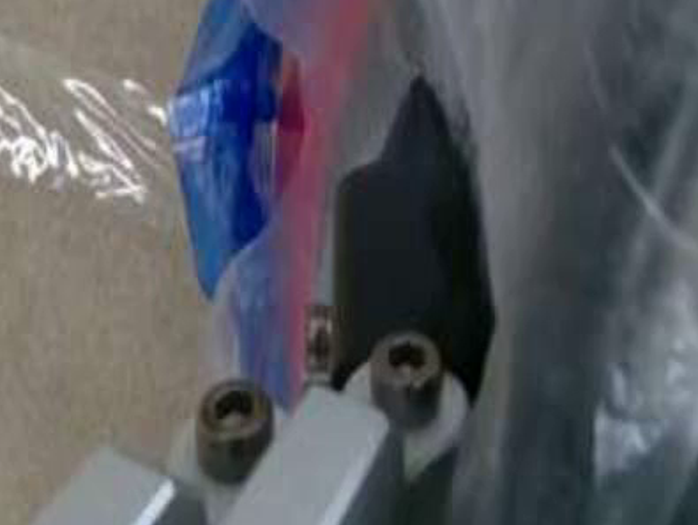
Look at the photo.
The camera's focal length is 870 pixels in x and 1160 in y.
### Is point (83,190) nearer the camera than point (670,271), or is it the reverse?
point (670,271)

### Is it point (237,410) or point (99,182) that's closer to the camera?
point (237,410)

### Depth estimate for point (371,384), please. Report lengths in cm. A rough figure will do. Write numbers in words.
ten centimetres

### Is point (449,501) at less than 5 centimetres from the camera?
no

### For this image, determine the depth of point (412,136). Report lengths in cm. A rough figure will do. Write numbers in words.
twelve centimetres

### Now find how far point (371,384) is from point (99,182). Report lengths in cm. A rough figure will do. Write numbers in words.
thirty centimetres

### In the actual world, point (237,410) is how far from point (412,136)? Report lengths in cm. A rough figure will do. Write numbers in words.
four centimetres

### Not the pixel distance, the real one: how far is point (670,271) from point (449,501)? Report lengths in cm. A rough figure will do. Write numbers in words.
three centimetres

